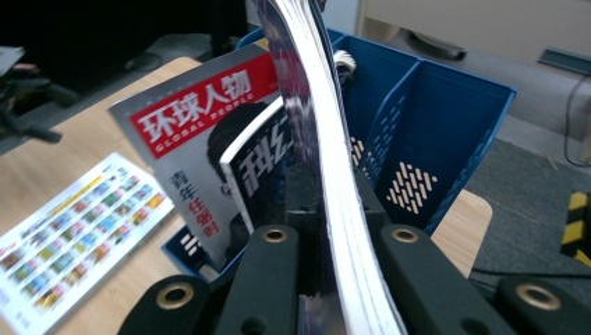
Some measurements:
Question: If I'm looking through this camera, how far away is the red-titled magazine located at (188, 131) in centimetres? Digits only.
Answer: 31.9

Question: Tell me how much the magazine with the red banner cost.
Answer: I can't tell what the magazine cost from this photo.

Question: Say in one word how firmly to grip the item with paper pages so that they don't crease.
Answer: Gently

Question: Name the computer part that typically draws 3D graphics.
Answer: The graphics card (GPU)

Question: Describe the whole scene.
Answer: A black gripper holds a magazine or thin book upright above a light wooden table. Behind it is a blue plastic organizer with slotted holes, along with other magazines, and a sheet printed with rows of small colorful pictures lies to the left. A grey floor and a black-and-yellow striped object are visible in the background.

